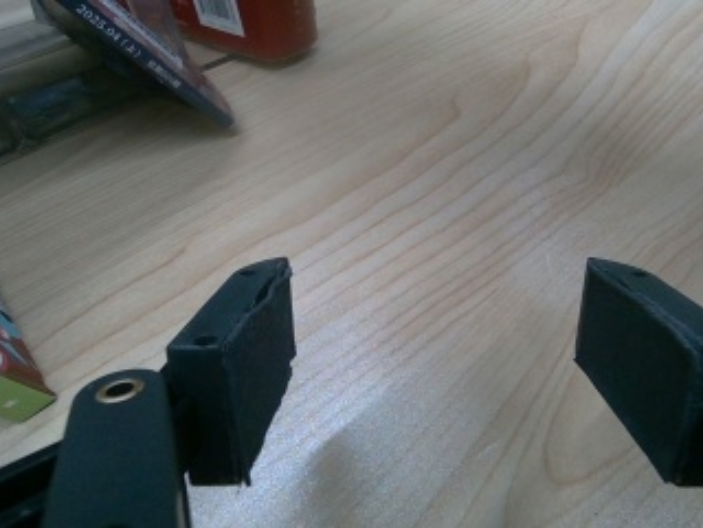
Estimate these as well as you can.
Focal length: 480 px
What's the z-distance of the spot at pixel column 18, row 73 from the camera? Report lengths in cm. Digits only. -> 26.1
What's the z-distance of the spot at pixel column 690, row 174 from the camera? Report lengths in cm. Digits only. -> 16.9
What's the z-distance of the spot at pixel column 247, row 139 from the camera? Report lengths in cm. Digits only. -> 20.8
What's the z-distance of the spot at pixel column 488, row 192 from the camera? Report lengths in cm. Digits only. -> 17.2
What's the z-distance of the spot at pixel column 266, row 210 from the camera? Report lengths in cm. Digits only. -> 17.7
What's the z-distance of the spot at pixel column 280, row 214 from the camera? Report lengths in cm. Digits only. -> 17.5
